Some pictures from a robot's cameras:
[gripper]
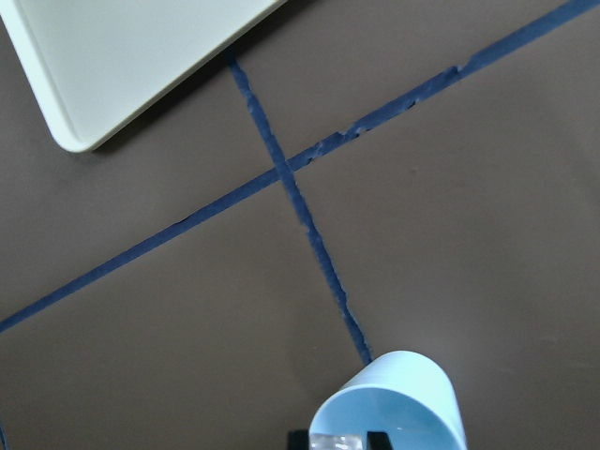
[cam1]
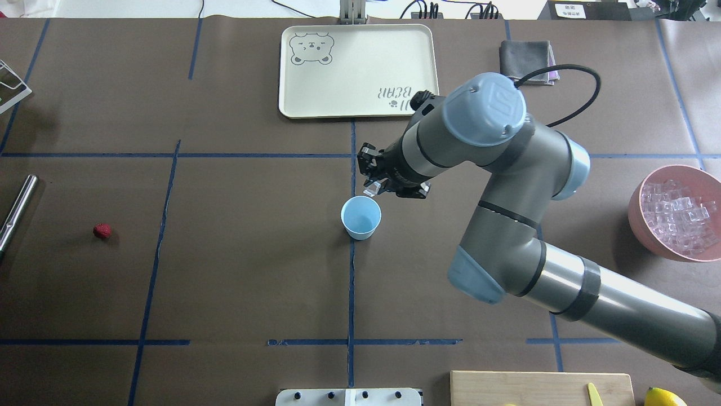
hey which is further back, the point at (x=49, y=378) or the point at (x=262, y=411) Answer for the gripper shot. point at (x=49, y=378)
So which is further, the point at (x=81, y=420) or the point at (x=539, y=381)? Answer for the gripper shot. point at (x=81, y=420)
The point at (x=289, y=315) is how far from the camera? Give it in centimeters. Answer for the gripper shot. 31.1
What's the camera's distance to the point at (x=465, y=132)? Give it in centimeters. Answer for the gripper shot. 26.1
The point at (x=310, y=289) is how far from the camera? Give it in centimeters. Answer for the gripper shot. 30.4
